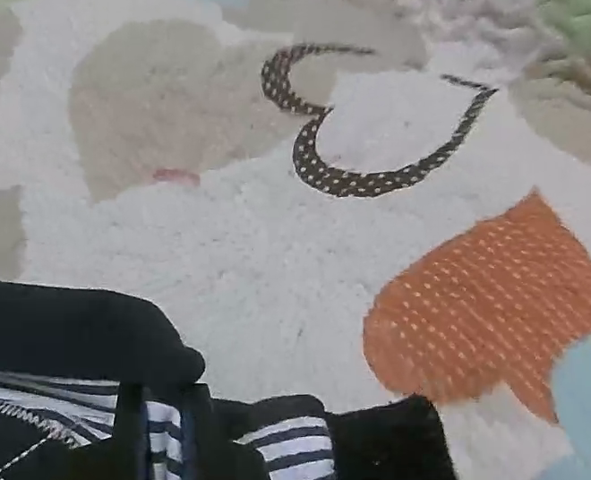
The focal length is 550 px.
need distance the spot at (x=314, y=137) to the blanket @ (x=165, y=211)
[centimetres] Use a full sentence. The segment joining the spot at (x=314, y=137) and the blanket @ (x=165, y=211) has a length of 7.8 centimeters.
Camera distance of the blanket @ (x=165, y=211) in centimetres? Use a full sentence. The blanket @ (x=165, y=211) has a depth from the camera of 22.5 centimeters.
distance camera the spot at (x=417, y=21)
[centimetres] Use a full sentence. The range from the camera to the spot at (x=417, y=21) is 31.8 centimeters.
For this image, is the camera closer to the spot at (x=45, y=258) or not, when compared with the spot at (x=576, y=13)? yes
